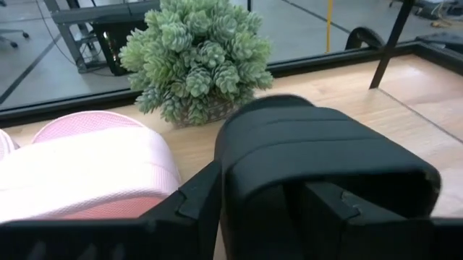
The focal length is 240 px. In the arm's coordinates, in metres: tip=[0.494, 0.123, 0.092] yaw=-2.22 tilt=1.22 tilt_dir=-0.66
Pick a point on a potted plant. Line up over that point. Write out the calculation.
Potted plant: at (196, 58)
Going straight down, the gripper lands at: (254, 172)
Gap right in the image ≈ -0.041 m
Gap up in the image ≈ 0.119 m
Image right, in the arm's axes = (cos(yaw), sin(yaw)) = (cos(-2.22), sin(-2.22)) = (-0.605, -0.797)
Image up, in the arm's axes = (-sin(yaw), cos(yaw)) = (0.797, -0.605)
Move = gap right * image right + gap up * image up = -0.041 * (-0.605, -0.797) + 0.119 * (0.797, -0.605) = (0.120, -0.039) m
New position = tip + move = (0.494, 0.123) + (0.120, -0.039) = (0.614, 0.084) m
Length of the move = sqrt(0.120^2 + (-0.039)^2) = 0.126 m
Already lined up (within 0.02 m)? 0.126 >= 0.02, so no
